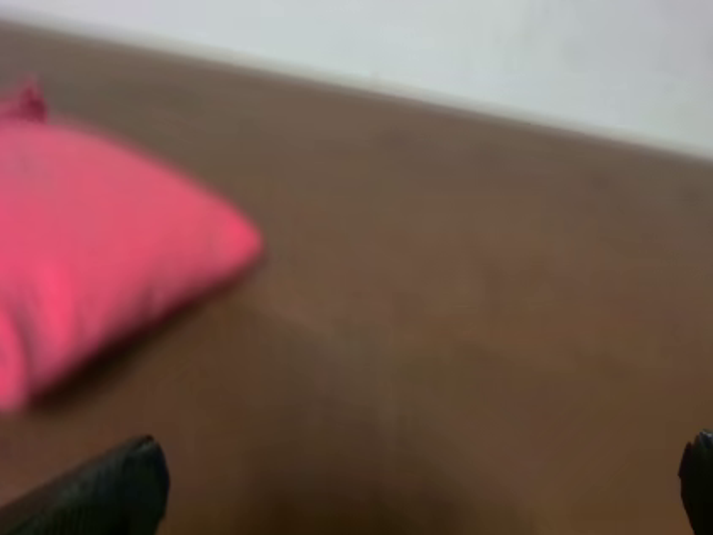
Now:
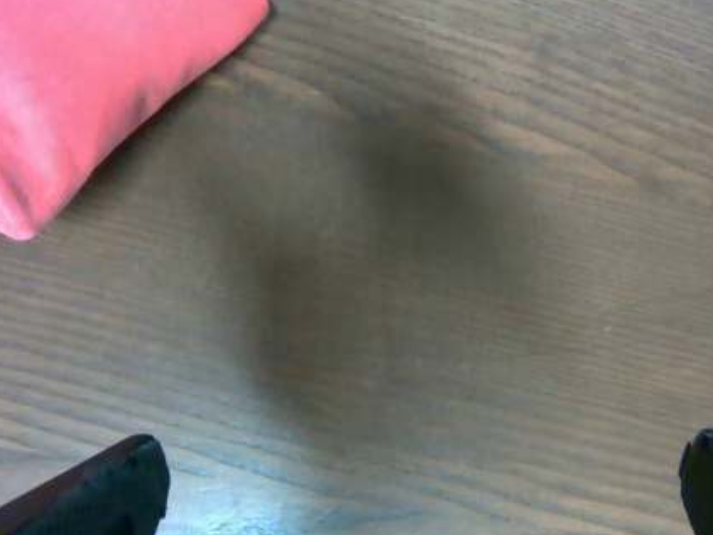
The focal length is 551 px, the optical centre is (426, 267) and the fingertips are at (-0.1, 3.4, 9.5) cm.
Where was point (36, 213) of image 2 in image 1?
[36, 369]
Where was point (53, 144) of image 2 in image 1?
[68, 311]
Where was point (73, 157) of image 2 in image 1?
[82, 324]
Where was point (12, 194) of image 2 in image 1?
[22, 348]
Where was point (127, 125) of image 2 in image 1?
[132, 319]
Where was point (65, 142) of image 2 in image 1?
[78, 311]
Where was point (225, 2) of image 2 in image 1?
[230, 235]
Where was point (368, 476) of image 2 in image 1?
out of view
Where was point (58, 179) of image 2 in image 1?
[64, 341]
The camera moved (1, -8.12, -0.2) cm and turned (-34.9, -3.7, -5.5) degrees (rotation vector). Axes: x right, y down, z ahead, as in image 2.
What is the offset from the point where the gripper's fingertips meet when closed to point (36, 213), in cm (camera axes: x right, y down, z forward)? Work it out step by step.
In image 1: (36, 369)
Lens distortion: small
Without the rotation = (36, 369) rotated by (34.9, 3.7, 5.5) degrees = (61, -20)
Shift in y = -20 - 213 = -233 px
Pixels from centre = -20 - 267 = -287 px
Depth = (focal length · move down - pixels from centre · move ahead) / shift = (551 · (-8.12) - (-287) · (-0.2)) / (-233) = (-4474.12 - 57.4) / (-233) = -4531.52 / (-233) = 19.4 cm
Right of the camera ≈ -13.9 cm
Down from the camera ≈ -1.9 cm
Offset = (right, down, depth) - fingertips = (-13.9, -1.9, 19.4) - (-0.1, 3.4, 9.5) = (-13.8, -5.3, 9.9) cm
Would closing now pinch that exact spot? no
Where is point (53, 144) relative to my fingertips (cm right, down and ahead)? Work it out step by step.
In image 1: (68, 311)
Lens distortion: small
Without the rotation = (68, 311) rotated by (34.9, 3.7, 5.5) degrees = (76, -90)
Shift in y = -90 - 144 = -234 px
Pixels from centre = -90 - 267 = -357 px
Depth = (focal length · move down - pixels from centre · move ahead) / shift = (551 · (-8.12) - (-357) · (-0.2)) / (-234) = (-4474.12 - 71.4) / (-234) = -4545.52 / (-234) = 19.4 cm
Right of the camera ≈ -13.3 cm
Down from the camera ≈ -4.4 cm
Offset = (right, down, depth) - fingertips = (-13.3, -4.4, 19.4) - (-0.1, 3.4, 9.5) = (-13.2, -7.8, 9.9) cm
Would closing now pinch that exact spot? no
